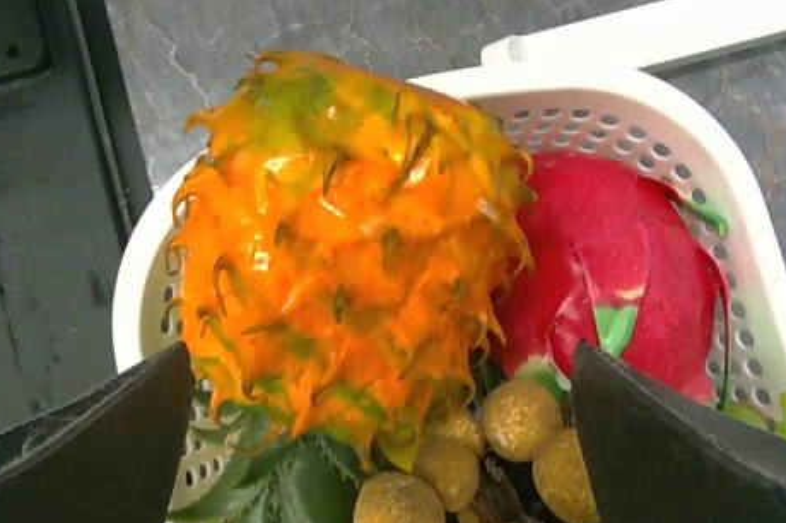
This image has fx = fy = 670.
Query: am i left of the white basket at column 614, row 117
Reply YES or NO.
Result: YES.
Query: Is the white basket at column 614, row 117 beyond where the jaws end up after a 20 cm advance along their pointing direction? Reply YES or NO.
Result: NO.
